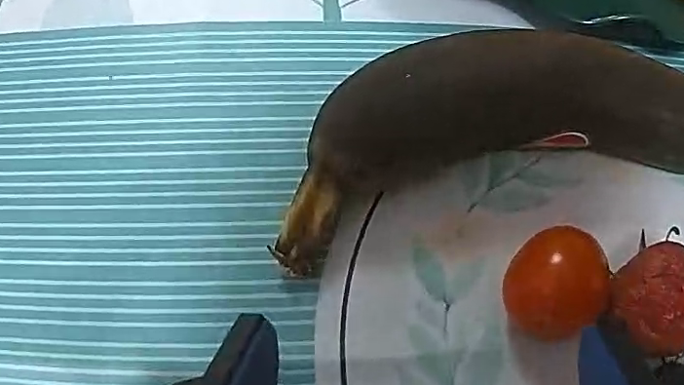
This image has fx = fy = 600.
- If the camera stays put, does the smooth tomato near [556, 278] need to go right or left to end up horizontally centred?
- left
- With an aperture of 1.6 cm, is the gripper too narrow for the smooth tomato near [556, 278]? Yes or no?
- yes
